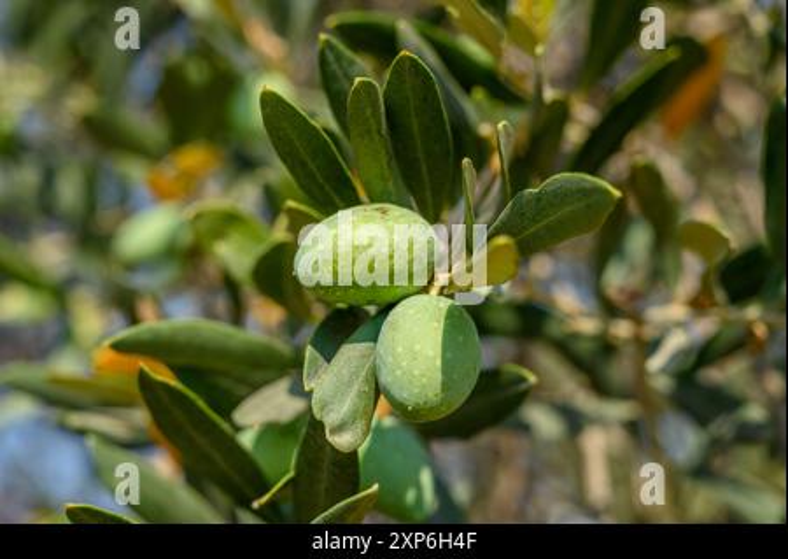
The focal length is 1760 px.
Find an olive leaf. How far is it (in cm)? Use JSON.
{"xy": [440, 41], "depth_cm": 33.7}
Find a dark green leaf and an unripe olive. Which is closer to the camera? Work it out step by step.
Dark green leaf: at (207, 347), depth ≈ 31.3 cm
Unripe olive: at (366, 256), depth ≈ 26.5 cm
Comparison: 26.5 < 31.3
Closer to the camera: unripe olive
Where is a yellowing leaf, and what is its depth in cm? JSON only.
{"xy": [696, 90], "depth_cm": 42.8}
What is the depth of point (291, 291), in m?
0.322
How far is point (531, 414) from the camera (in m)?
0.401
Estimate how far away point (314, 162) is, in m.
0.286
